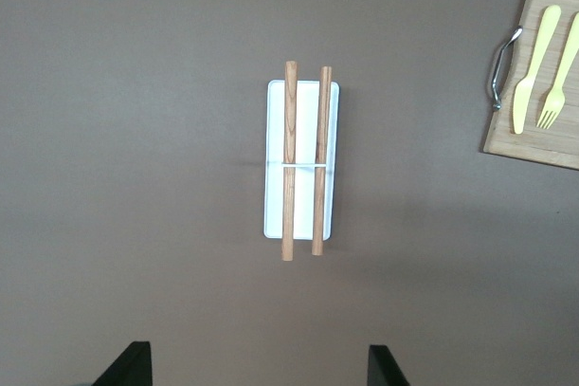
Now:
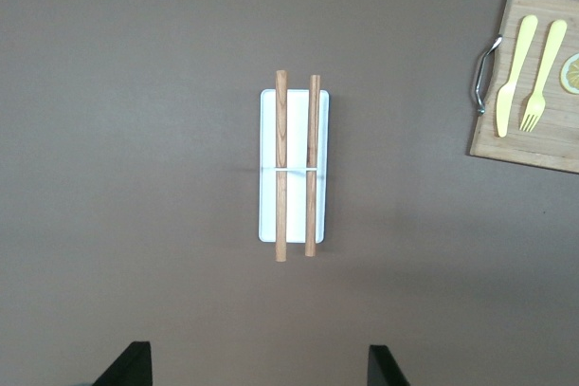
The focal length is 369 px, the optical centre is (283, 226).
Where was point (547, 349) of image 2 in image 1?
[555, 351]
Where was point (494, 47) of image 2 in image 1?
[513, 39]
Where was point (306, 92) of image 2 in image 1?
[316, 84]
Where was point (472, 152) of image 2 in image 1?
[486, 149]
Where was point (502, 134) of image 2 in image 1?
[518, 131]
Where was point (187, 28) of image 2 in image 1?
[192, 15]
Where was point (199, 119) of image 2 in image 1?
[204, 111]
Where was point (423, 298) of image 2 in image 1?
[430, 297]
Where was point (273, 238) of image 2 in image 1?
[279, 235]
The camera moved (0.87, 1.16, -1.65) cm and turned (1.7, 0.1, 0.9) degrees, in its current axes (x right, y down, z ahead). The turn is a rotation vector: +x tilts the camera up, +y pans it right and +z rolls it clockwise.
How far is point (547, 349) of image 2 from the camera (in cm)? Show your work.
Match in image 1: (555, 351)
Lens distortion: small
With the camera's turn undone = (555, 351) rotated by (-1.7, -0.1, -0.9) degrees = (559, 359)
Shift in x = 559 - 547 = 12 px
Pixels from centre = 559 - 283 = 276 px
Depth = (focal length · move right - pixels from centre · move ahead) / shift = (369 · 0.87 - 276 · (-1.65)) / 12 = (321.03 - (-455.4)) / 12 = 776.43 / 12 = 64.7 cm
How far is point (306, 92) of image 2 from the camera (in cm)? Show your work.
Match in image 1: (316, 84)
Lens distortion: small
With the camera's turn undone = (316, 84) rotated by (-1.7, -0.1, -0.9) degrees = (313, 96)
Shift in x = 313 - 306 = 7 px, too small to triangulate
Estimated depth ≈ 57.1 cm
